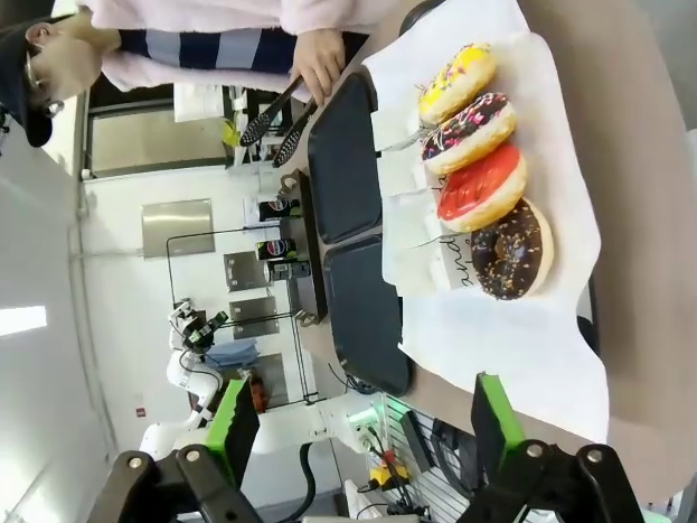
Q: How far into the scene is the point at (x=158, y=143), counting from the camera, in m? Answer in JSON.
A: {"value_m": 3.17}
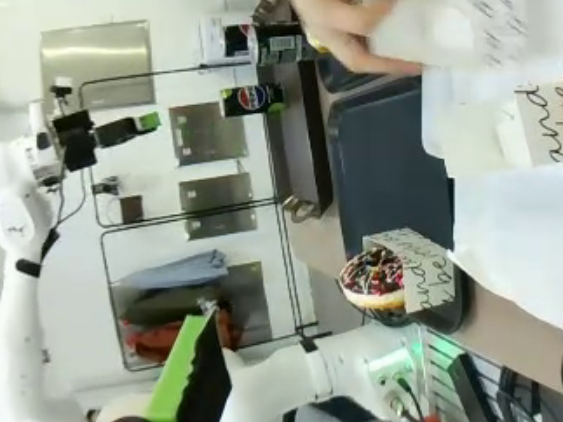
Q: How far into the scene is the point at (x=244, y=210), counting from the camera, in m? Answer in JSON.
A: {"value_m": 3.35}
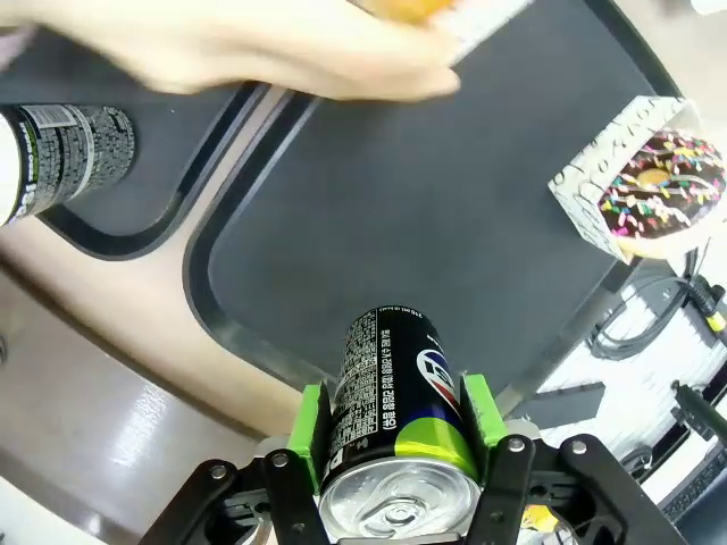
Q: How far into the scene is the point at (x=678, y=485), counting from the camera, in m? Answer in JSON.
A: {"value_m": 0.62}
